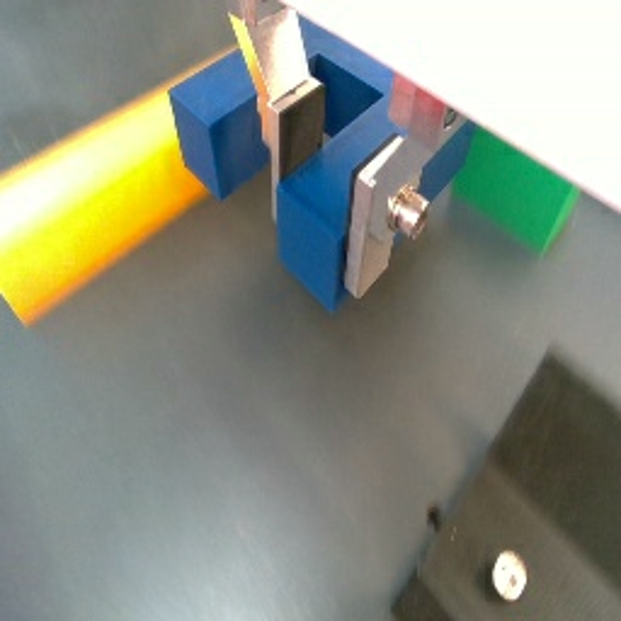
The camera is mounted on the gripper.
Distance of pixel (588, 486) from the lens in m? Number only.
0.130
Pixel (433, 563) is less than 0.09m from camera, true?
No.
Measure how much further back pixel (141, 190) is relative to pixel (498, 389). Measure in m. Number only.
0.043
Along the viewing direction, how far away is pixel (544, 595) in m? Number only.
0.127
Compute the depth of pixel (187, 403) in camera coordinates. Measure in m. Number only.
0.174
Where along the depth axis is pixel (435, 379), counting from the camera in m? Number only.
0.176
